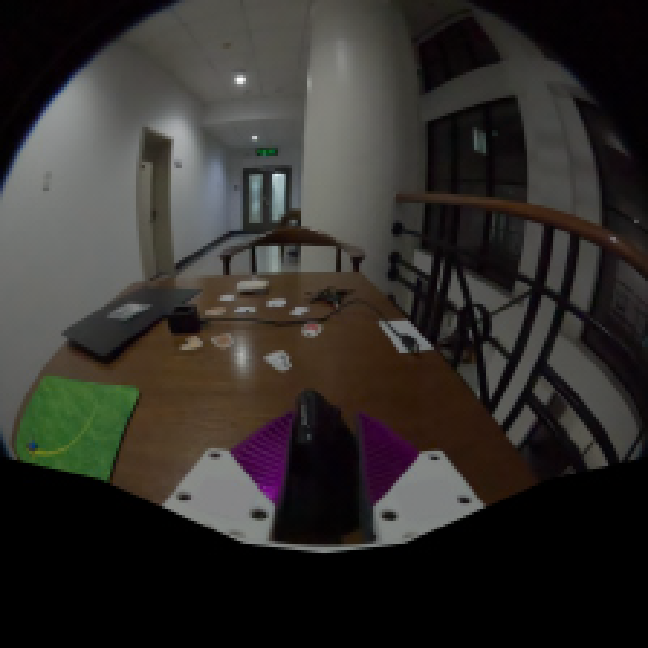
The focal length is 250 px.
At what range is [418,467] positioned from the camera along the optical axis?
0.302 feet

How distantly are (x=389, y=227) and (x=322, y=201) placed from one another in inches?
17.44

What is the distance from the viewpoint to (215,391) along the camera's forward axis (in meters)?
0.26

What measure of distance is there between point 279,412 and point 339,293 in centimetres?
34.8

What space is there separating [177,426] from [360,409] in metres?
0.19

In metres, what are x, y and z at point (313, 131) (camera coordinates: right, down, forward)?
(-0.069, -1.251, 1.301)

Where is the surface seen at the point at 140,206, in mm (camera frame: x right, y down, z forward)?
(-2316, -1462, 2269)

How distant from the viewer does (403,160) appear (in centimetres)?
123.8

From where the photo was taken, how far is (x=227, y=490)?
7.5 centimetres

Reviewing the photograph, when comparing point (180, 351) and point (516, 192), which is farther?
point (516, 192)

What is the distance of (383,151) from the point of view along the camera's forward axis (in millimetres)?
1185

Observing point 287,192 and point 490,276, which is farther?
point 287,192

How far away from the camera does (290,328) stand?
409 mm

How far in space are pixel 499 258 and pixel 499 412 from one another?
2317 mm

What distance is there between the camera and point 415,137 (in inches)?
48.31

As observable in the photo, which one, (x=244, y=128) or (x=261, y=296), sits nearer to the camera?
(x=261, y=296)

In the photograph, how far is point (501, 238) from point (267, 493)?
4052 mm

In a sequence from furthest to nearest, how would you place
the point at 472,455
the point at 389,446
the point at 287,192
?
the point at 287,192 → the point at 472,455 → the point at 389,446

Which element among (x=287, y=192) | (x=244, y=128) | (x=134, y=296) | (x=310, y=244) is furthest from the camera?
(x=287, y=192)

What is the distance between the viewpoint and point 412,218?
58.54 inches

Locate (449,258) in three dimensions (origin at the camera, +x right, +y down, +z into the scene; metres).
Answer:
(0.514, -0.263, 0.927)

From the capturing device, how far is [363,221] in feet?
4.56

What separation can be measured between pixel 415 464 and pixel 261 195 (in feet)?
22.85
